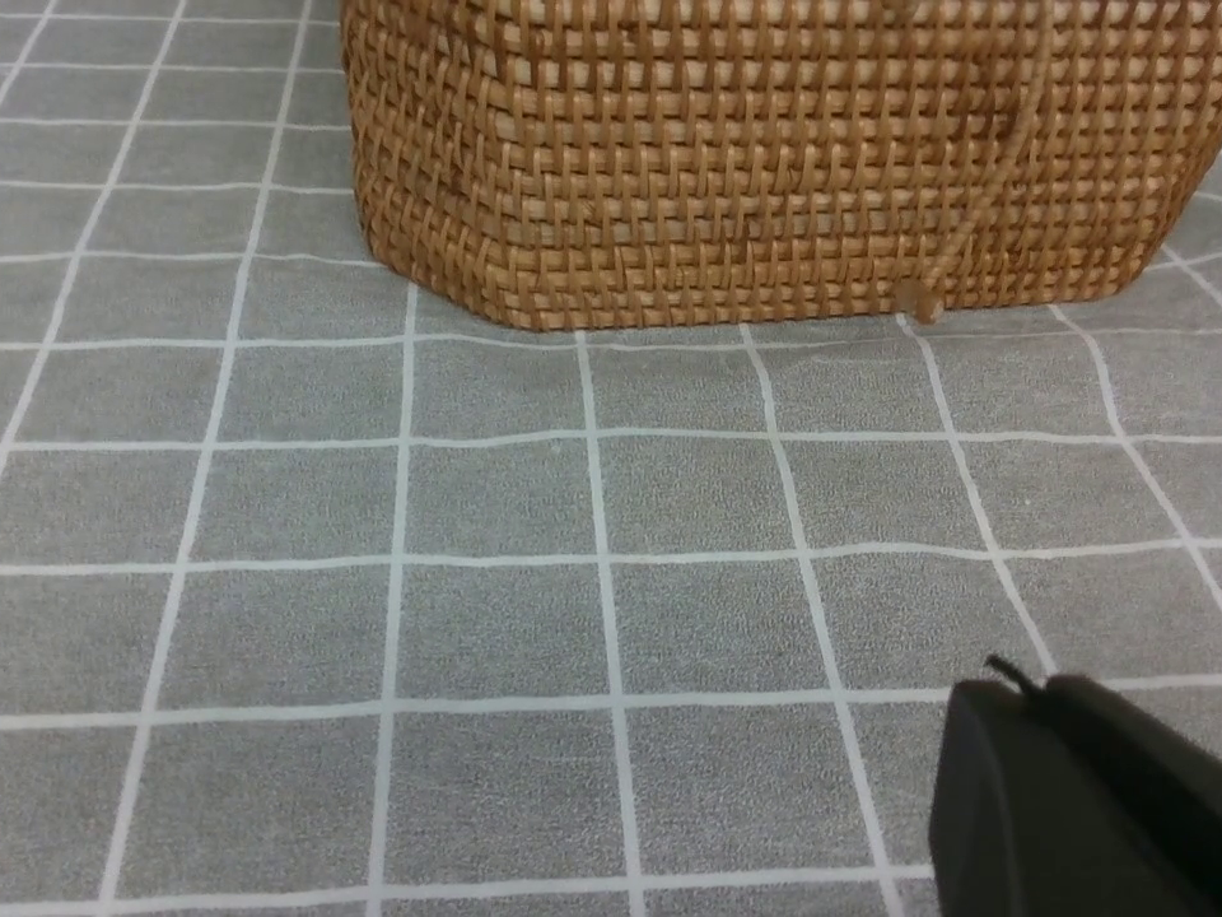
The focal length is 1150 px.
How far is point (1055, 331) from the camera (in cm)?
34.0
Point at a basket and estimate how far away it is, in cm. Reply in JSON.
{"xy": [775, 153], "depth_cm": 29.9}
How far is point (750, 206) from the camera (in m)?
0.31
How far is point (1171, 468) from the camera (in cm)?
30.1
